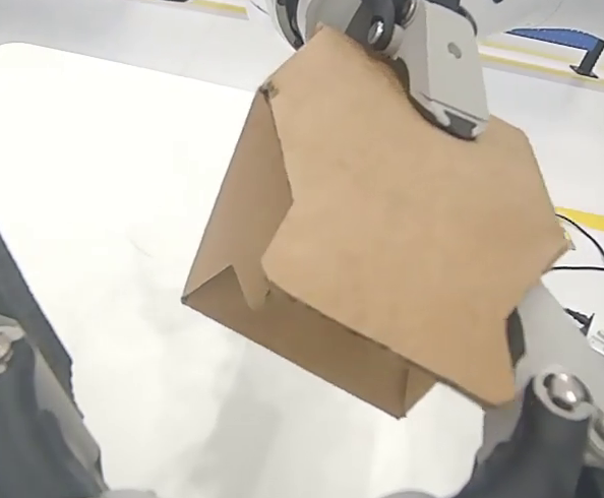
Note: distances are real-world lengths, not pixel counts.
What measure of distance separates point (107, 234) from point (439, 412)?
11.49 inches

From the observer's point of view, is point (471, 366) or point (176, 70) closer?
point (471, 366)

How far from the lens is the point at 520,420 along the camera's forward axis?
79 millimetres

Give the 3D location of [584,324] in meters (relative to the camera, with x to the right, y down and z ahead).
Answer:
(0.725, 0.194, 1.287)

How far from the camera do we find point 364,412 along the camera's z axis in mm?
336

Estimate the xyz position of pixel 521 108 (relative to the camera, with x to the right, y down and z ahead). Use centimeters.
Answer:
(111.5, -71.5, 247.3)

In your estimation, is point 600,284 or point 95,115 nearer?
point 95,115

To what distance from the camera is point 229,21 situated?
264.3cm

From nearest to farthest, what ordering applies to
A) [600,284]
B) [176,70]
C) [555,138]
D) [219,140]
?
[219,140], [600,284], [176,70], [555,138]

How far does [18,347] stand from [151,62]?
2250 mm

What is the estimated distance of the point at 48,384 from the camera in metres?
0.08

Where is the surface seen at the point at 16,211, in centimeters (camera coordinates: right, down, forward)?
(-24.0, -3.1, 39.3)

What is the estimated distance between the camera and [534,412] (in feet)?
0.26

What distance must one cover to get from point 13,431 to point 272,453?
254 millimetres

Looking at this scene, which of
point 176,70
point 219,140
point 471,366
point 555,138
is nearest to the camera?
point 471,366

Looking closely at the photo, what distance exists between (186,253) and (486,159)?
1.015ft

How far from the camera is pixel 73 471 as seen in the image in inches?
2.71

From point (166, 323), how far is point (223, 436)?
3.63 inches

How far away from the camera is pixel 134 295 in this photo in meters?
0.36

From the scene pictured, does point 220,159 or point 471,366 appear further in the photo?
point 220,159

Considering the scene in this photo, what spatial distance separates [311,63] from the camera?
0.443 ft

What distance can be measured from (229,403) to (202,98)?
0.42 m

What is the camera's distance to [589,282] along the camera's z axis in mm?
1517
